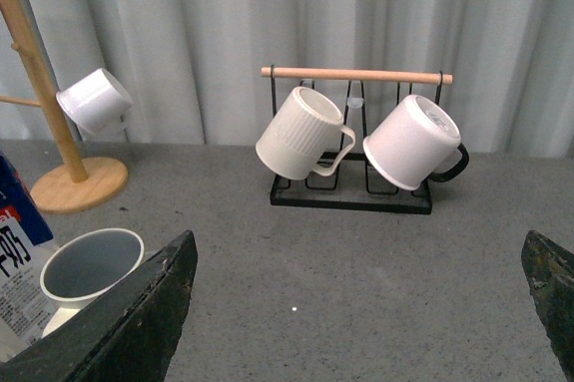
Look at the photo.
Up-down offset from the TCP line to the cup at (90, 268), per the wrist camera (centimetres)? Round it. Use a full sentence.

Looking through the wrist camera, the vertical separation between the gripper's forward line and the cup at (90, 268) is 21 centimeters down.

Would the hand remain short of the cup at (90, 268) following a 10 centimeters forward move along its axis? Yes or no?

Yes.

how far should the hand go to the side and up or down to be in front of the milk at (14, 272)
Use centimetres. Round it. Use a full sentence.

Centering the claw on the milk at (14, 272) means moving it 25 centimeters to the left and 17 centimeters down.

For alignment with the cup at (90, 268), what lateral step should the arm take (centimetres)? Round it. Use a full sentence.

The lateral shift required before the jaws line up with the cup at (90, 268) is 22 centimeters to the left.

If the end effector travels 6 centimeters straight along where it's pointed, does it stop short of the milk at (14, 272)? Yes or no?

Yes.

